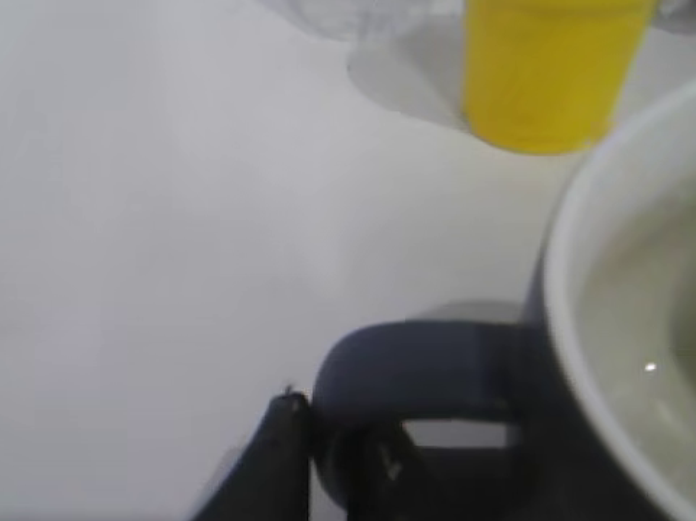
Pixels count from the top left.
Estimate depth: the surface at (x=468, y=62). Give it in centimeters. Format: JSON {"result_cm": 22.7}
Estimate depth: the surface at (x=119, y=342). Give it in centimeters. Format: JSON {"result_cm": 17.8}
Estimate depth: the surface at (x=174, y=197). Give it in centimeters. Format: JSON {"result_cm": 21.7}
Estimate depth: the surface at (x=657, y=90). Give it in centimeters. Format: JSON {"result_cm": 25.5}
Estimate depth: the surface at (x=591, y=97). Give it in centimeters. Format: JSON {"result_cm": 21.6}
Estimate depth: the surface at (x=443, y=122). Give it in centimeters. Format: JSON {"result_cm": 24.4}
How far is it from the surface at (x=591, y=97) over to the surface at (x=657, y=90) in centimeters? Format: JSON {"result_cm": 5.4}
